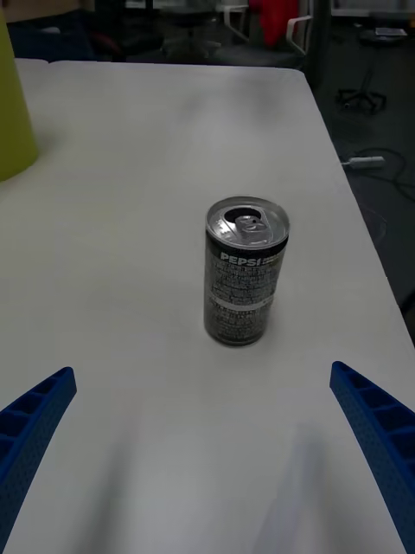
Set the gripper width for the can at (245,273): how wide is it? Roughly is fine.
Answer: around 50 mm
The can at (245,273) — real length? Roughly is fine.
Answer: around 112 mm
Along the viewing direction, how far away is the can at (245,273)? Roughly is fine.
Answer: around 207 mm
